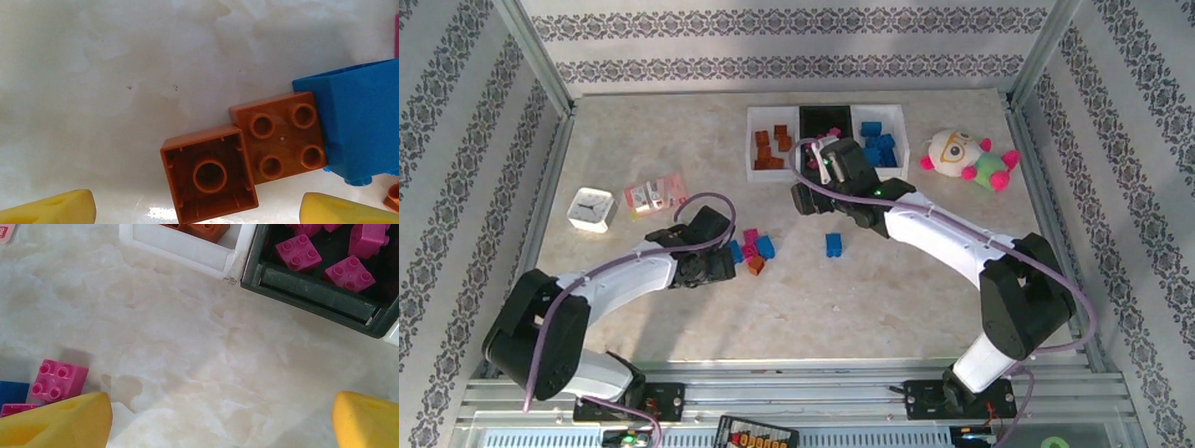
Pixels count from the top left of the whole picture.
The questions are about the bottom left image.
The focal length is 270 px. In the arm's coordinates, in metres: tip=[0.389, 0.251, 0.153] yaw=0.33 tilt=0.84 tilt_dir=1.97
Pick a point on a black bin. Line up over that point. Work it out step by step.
Black bin: pixel (310, 290)
Spot straight below the gripper: (234, 410)
Offset right in the image ≈ 0.064 m
Offset up in the image ≈ 0.088 m
Image right, in the arm's axes = (cos(yaw), sin(yaw)) = (cos(0.33), sin(0.33)) = (0.946, 0.324)
Image up, in the arm's axes = (-sin(yaw), cos(yaw)) = (-0.324, 0.946)
Move = offset right × image right + offset up × image up = 0.064 × (0.946, 0.324) + 0.088 × (-0.324, 0.946) = (0.032, 0.104) m
New position = tip + move = (0.389, 0.251) + (0.032, 0.104) = (0.421, 0.355) m
Length of the move = √(0.032² + 0.104²) = 0.109 m
Lined up before the move (within 0.02 m)? 0.109 ≥ 0.02, so no
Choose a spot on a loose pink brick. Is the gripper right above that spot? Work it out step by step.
Loose pink brick: pixel (59, 380)
Spot straight below the gripper: (234, 410)
Offset right in the image ≈ -0.143 m
Offset up in the image ≈ 0.023 m
Image right, in the arm's axes = (cos(yaw), sin(yaw)) = (cos(0.33), sin(0.33)) = (0.946, 0.324)
Image up, in the arm's axes = (-sin(yaw), cos(yaw)) = (-0.324, 0.946)
Move = offset right × image right + offset up × image up = -0.143 × (0.946, 0.324) + 0.023 × (-0.324, 0.946) = (-0.143, -0.025) m
New position = tip + move = (0.389, 0.251) + (-0.143, -0.025) = (0.246, 0.226) m
Length of the move = √((-0.143)² + (-0.025)²) = 0.145 m
Lined up (within 0.02 m)? 0.145 ≥ 0.02, so no
